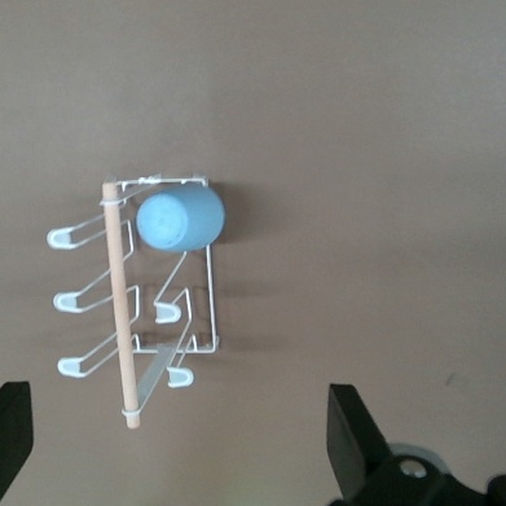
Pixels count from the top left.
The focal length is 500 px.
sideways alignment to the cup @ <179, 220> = left 0.021 m
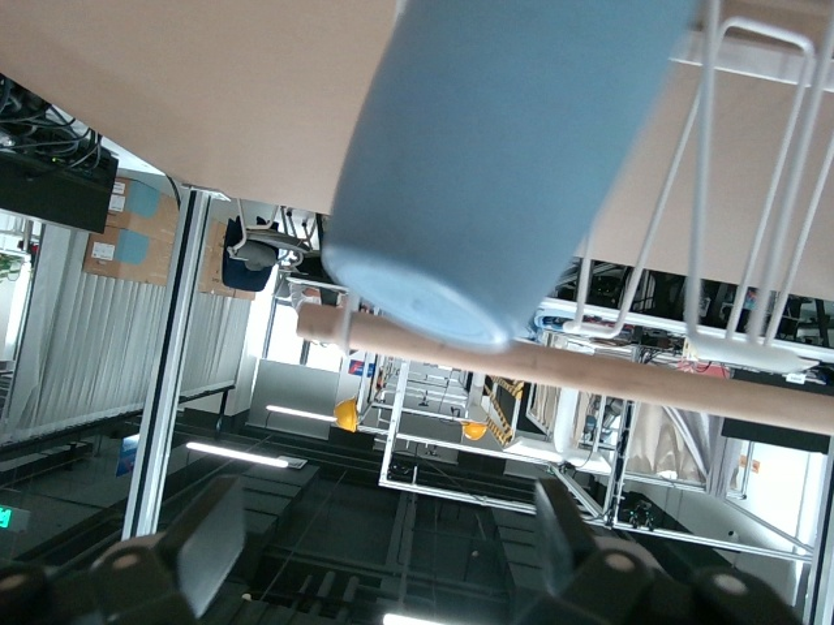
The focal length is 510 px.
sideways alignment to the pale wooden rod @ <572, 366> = right 0.063 m
